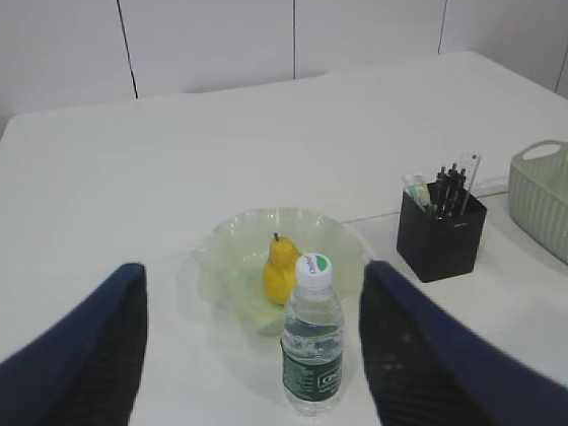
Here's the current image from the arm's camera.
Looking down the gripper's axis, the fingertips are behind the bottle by 10.5 in.
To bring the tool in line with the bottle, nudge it right.
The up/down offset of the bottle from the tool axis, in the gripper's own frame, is 9.4 in down.
